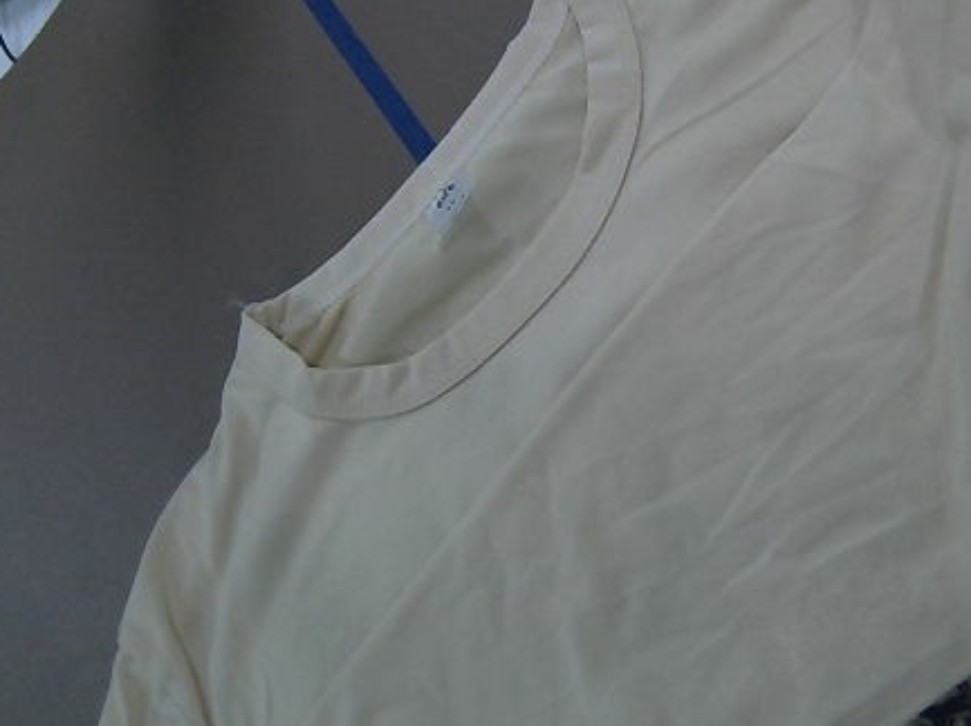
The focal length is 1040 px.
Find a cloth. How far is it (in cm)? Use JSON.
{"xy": [723, 397], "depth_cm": 30.0}
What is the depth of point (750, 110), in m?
0.32
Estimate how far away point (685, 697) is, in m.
0.28
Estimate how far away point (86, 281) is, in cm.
45.9
